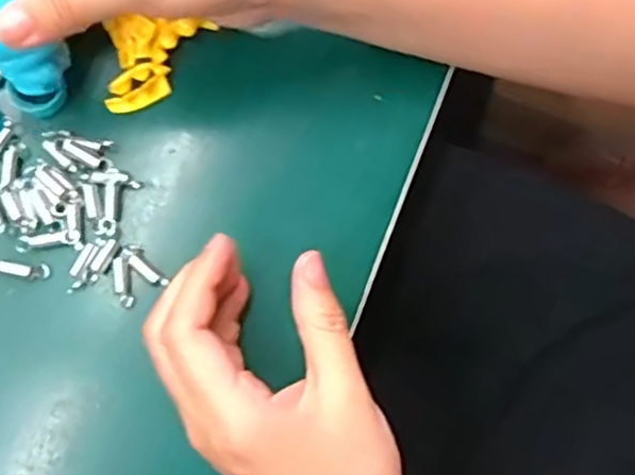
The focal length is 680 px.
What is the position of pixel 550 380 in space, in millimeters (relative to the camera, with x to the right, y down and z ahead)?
(125, 78, 389)

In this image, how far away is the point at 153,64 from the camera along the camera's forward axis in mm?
318

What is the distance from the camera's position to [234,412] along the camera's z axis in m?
0.24

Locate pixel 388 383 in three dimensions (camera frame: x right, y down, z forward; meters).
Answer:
(0.039, 0.081, 0.390)

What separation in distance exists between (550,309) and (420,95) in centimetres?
16.9

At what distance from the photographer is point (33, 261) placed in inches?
11.85

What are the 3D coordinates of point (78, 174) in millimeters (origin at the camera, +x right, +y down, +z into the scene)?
(-110, -29, 305)

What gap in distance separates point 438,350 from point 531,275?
0.08 m

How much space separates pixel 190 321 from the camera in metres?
0.24

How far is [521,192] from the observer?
18.94 inches

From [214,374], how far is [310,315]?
0.04 meters

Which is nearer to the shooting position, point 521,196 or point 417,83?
point 417,83

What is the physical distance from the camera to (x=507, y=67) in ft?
1.05

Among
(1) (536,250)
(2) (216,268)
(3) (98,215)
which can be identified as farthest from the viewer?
(1) (536,250)

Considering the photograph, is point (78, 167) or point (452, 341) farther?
point (452, 341)

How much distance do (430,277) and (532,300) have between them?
2.39 inches

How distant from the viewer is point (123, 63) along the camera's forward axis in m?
0.32

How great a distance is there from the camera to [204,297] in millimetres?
249

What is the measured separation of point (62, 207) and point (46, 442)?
0.10 metres

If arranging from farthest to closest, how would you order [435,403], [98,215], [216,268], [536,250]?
[536,250] > [435,403] > [98,215] > [216,268]

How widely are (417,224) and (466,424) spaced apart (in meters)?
0.13

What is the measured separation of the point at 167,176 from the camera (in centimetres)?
31.6
